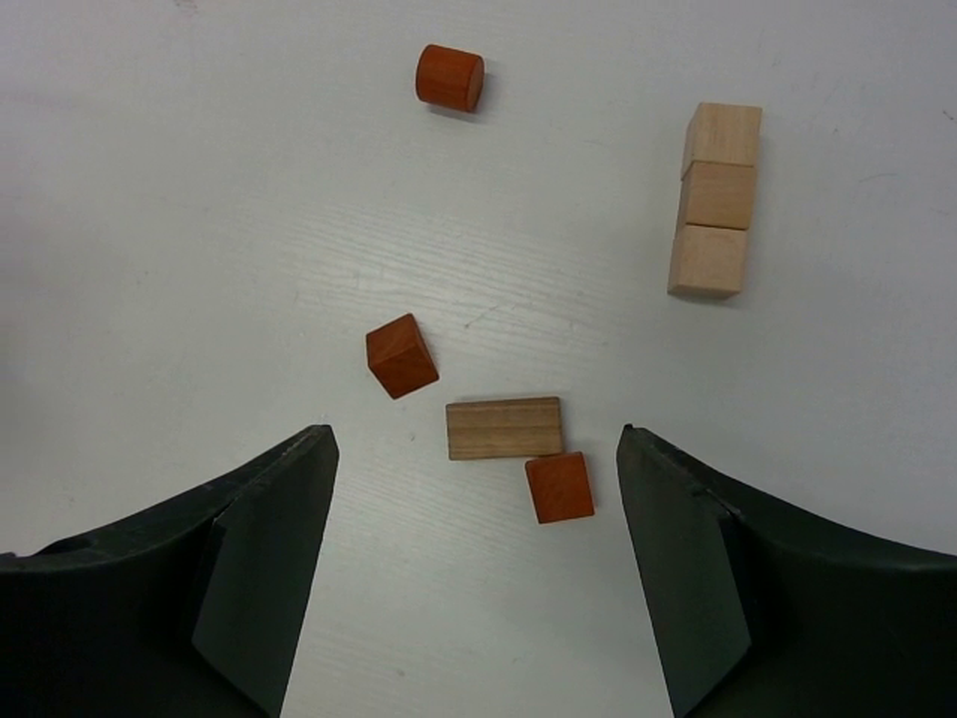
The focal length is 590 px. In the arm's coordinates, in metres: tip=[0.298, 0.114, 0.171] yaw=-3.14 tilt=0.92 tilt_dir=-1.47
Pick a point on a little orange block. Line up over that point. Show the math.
Little orange block: pixel (559, 486)
Where the gripper would land: (519, 414)
Error right in the image: about 0.020 m
Error up in the image: about -0.036 m
Image right, in the arm's axes = (cos(yaw), sin(yaw)) = (cos(-3.14), sin(-3.14)) = (-1.000, -0.002)
Image up, in the arm's axes = (-sin(yaw), cos(yaw)) = (0.002, -1.000)
Move = error right * image right + error up * image up = 0.020 * (-1.000, -0.002) + (-0.036) * (0.002, -1.000) = (-0.020, 0.036) m
Goal = tip + move = (0.298, 0.114) + (-0.020, 0.036) = (0.278, 0.150) m
Length of the move = sqrt((-0.020)^2 + 0.036^2) = 0.041 m
Lined up to begin with (within 0.02 m)? 0.041 >= 0.02, so no
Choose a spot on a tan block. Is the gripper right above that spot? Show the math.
Tan block: pixel (709, 255)
Where the gripper would land: (519, 414)
Error right in the image: about 0.092 m
Error up in the image: about 0.076 m
Image right, in the arm's axes = (cos(yaw), sin(yaw)) = (cos(-3.14), sin(-3.14)) = (-1.000, -0.002)
Image up, in the arm's axes = (-sin(yaw), cos(yaw)) = (0.002, -1.000)
Move = error right * image right + error up * image up = 0.092 * (-1.000, -0.002) + 0.076 * (0.002, -1.000) = (-0.092, -0.076) m
Goal = tip + move = (0.298, 0.114) + (-0.092, -0.076) = (0.206, 0.038) m
Length of the move = sqrt((-0.092)^2 + (-0.076)^2) = 0.119 m
Lined up (within 0.02 m)? 0.119 >= 0.02, so no
